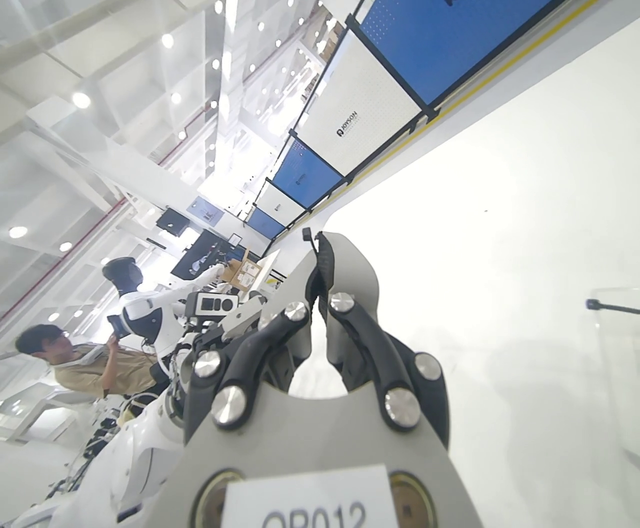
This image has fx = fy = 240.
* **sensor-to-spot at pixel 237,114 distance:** 19.1 ft
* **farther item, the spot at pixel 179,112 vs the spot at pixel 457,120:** the spot at pixel 179,112
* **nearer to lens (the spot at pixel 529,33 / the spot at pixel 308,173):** the spot at pixel 529,33
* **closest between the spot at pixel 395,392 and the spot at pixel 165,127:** the spot at pixel 395,392
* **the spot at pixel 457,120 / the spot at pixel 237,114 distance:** 19.1 ft
